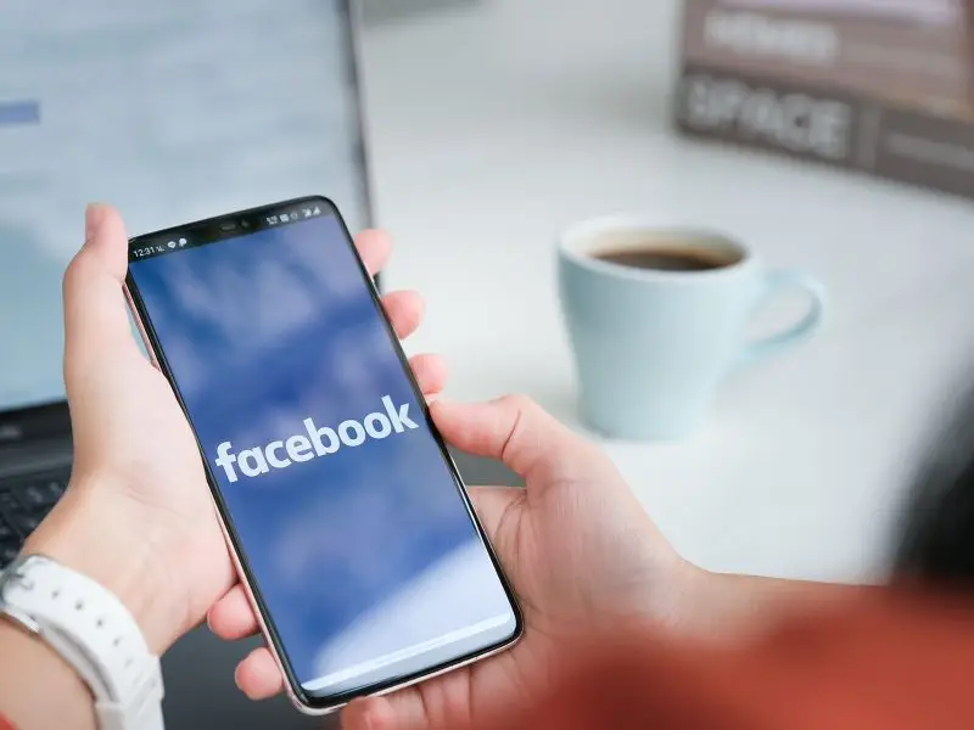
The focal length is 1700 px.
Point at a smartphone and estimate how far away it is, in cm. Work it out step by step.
Pixel: (319, 451)
Edge pixels: (213, 218), (421, 678)
Span in the image = sqrt((421 - 213)**2 + (678 - 218)**2) = 505 px
Real span ~ 15.1 cm
Depth = focal length * real span / span in the image = 1700 * 15.1 / 505 = 50.8 cm
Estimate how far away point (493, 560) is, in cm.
50.4
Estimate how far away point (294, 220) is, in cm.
54.0
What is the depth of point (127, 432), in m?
0.491
